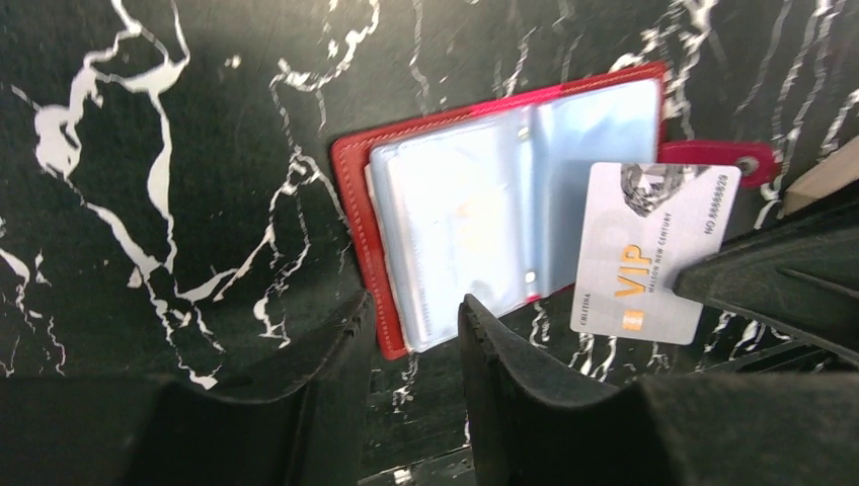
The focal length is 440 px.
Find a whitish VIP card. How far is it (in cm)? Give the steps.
Position in the image: (657, 208)
Edge pixels: (581, 239), (708, 256)
Size in the image = sqrt((708 - 581)**2 + (256 - 239)**2) = 128 px
Real size ~ 5.1 cm
Depth = focal length * real size / size in the image = 440 * 5.1 / 128 = 17.5 cm
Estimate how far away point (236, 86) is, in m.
0.143
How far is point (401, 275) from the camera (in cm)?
18.2
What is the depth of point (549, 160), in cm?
19.1
